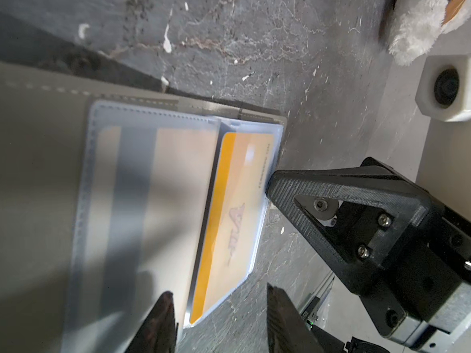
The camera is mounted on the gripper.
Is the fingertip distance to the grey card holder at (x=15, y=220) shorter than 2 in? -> No.
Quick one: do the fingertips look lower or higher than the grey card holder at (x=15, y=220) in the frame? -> Lower.
